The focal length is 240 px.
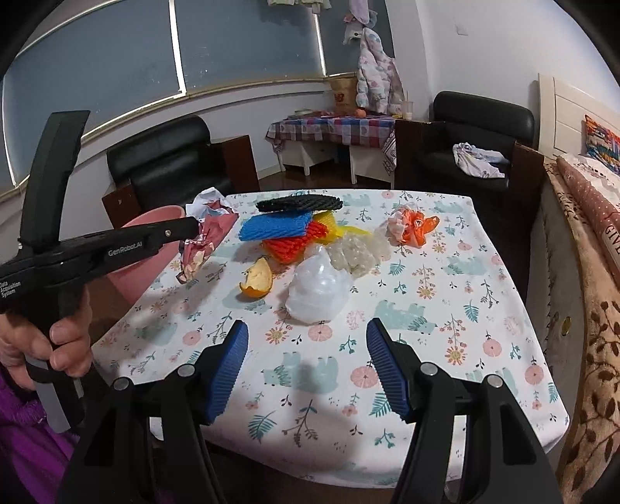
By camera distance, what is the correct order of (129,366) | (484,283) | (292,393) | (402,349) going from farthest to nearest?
(484,283)
(129,366)
(292,393)
(402,349)

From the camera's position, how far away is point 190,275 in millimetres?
181

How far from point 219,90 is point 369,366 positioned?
2141 mm

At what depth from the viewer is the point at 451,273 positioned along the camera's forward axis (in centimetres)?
25.6

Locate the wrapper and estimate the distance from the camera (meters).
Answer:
[207,236], 0.195 meters

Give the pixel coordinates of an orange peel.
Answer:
[257, 280]

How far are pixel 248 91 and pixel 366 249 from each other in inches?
84.47

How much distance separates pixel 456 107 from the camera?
1.20 meters

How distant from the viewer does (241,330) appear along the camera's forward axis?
11.1cm

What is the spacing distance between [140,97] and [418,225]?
2.02m

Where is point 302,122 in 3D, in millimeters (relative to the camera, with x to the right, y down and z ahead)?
(-49, -1166, 1734)

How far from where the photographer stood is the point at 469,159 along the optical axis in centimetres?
98.4

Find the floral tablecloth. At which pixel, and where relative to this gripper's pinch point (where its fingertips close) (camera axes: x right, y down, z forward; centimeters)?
(445, 302), offset (14.5, 0.6, 9.4)

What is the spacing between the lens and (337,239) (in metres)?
0.27

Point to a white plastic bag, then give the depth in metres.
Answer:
[318,291], 0.203 metres

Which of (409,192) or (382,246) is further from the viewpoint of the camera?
(409,192)

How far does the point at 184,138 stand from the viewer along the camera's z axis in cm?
138.2

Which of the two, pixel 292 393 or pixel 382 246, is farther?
pixel 382 246

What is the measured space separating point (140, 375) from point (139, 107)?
1938 millimetres

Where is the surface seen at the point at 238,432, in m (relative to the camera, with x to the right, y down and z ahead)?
(-0.054, 0.129, 0.143)

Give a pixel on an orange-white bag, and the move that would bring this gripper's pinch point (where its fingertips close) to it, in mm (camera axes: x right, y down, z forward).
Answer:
(410,229), offset (133, -82, 164)

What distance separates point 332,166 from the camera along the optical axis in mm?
2218
